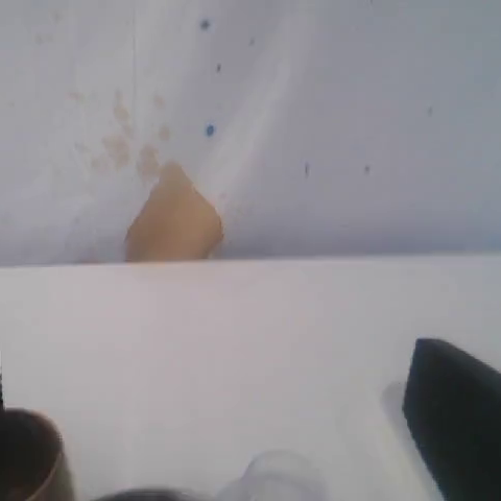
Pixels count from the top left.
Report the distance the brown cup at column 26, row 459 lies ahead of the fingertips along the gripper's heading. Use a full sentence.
Moving straight along its axis, the tool tip reaches the level of the brown cup at column 26, row 459 after 10.6 cm.
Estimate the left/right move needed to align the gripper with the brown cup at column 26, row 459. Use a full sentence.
The lateral shift required before the jaws line up with the brown cup at column 26, row 459 is 8.9 cm left.
